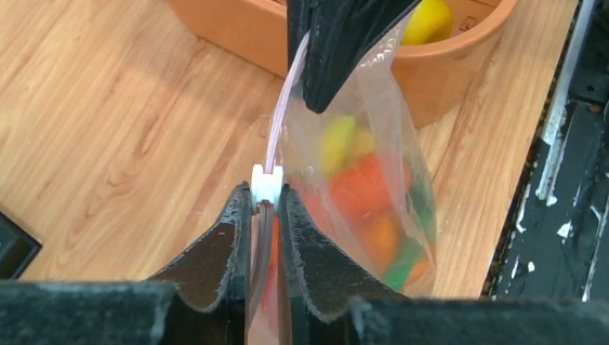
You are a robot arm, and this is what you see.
true distance the pink zipper located at <278, 122> to the small white slider located at <267, 184>: 2.1 centimetres
camera depth of the pink zipper located at <278, 122>: 14.8 centimetres
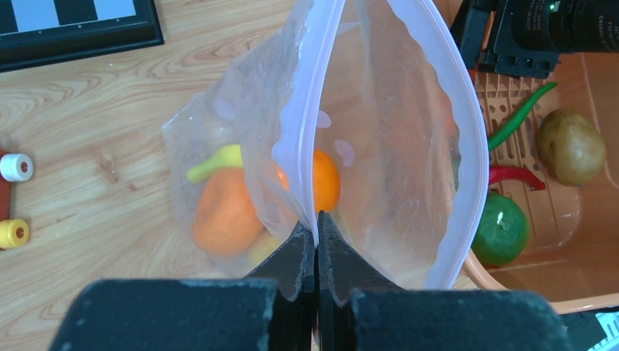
true distance point <36, 130> to the pale zipper located at <315, 91>: 37.0 centimetres
camera depth of point <46, 159>: 35.1 centimetres
